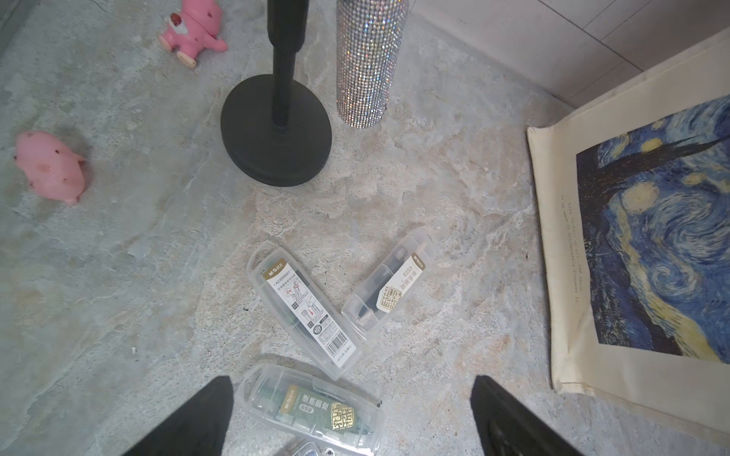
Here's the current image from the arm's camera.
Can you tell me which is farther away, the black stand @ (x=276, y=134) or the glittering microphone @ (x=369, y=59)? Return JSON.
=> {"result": "black stand"}
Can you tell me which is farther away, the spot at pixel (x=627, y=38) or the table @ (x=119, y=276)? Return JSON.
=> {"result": "spot at pixel (x=627, y=38)"}
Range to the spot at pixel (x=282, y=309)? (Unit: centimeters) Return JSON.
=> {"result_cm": 23}
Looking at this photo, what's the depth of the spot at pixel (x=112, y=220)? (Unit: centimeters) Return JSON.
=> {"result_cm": 22}
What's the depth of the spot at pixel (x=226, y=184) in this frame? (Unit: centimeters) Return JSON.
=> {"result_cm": 25}
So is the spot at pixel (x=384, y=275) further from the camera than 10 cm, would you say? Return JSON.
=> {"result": true}
